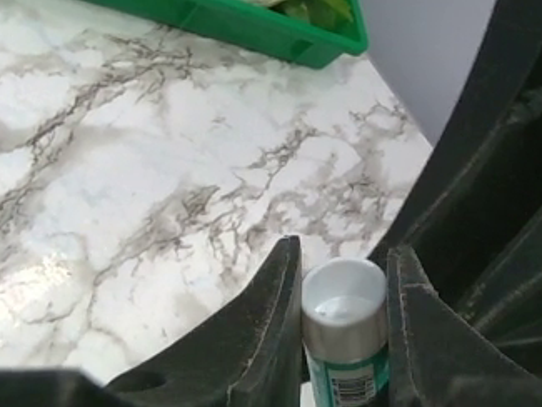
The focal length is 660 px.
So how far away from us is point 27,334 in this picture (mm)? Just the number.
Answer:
433
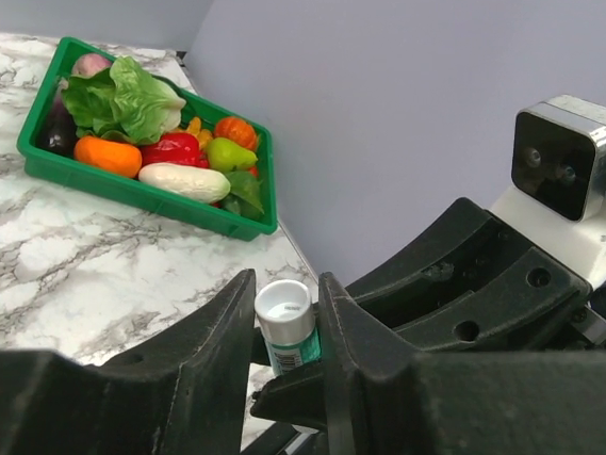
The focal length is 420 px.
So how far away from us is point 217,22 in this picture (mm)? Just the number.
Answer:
843
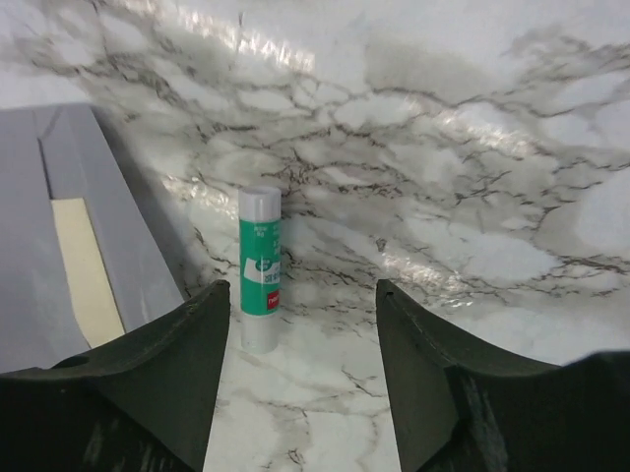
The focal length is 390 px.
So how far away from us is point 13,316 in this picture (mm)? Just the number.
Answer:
220
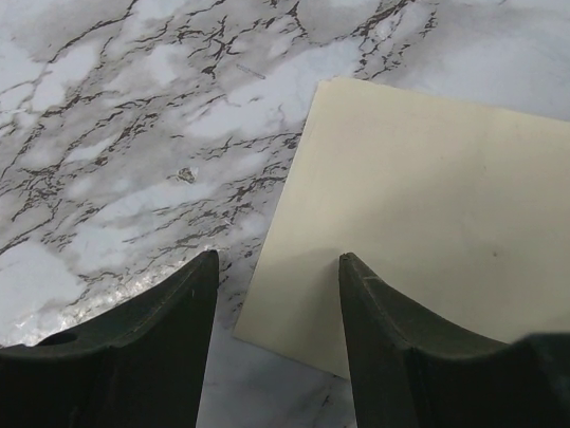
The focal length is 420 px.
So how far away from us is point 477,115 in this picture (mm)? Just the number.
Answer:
161
